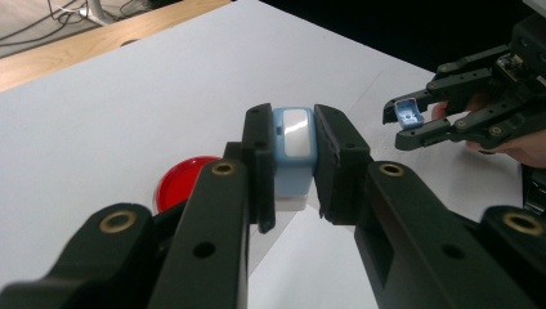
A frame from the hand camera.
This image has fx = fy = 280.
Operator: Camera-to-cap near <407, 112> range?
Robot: Around 9.1 inches.
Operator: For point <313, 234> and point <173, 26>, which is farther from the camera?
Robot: Point <173, 26> is more distant.
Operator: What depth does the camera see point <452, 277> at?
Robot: About 1.8 inches.
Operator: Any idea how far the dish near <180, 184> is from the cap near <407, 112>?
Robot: It's about 7.7 inches.
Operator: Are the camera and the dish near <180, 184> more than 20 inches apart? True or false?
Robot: false
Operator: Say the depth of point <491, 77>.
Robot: Close to 9.1 inches.
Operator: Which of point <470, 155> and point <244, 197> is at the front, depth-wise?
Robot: Looks like point <244, 197>.
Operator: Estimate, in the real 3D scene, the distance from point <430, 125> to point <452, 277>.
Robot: approx 8.0 inches
